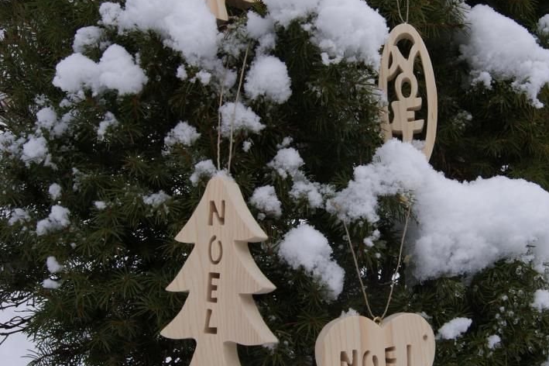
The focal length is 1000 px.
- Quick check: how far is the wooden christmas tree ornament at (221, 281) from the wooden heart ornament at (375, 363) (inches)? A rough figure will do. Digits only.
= 4
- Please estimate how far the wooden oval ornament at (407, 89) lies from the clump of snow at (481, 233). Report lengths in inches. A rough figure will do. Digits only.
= 4
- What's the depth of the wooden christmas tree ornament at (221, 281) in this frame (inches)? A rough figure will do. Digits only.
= 23
